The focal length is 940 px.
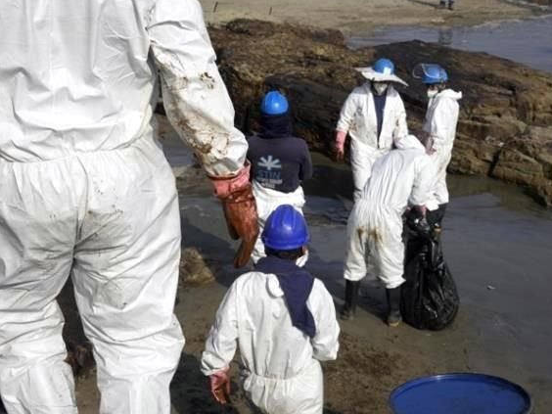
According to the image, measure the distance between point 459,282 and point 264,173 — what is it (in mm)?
2033

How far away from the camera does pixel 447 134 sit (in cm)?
836

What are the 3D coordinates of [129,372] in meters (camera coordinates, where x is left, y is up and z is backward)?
(0.49, -0.55, -3.10)

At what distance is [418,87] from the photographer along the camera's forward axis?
1361cm

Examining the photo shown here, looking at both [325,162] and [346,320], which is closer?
[346,320]

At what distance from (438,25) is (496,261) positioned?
62.9ft

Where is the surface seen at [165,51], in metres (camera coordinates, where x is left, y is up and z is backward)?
(0.35, 0.49, -2.97)

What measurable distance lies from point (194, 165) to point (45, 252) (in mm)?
8072

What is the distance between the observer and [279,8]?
88.9ft

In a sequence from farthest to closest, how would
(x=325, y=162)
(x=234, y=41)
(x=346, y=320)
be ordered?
(x=234, y=41) → (x=325, y=162) → (x=346, y=320)

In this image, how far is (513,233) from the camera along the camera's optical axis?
948 centimetres

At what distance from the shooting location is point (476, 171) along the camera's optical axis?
11566 millimetres

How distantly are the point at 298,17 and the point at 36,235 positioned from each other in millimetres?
23483

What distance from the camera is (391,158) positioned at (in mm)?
7218

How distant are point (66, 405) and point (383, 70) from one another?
19.8ft

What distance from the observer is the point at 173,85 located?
300 cm

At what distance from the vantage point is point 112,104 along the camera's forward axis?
2984 millimetres

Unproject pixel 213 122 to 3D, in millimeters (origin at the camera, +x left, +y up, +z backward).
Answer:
(202, 272, -3047)

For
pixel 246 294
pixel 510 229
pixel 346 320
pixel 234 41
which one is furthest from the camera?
pixel 234 41

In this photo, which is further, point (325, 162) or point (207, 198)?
point (325, 162)

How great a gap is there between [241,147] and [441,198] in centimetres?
537

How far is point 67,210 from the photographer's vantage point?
9.47ft

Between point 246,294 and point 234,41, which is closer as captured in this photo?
point 246,294
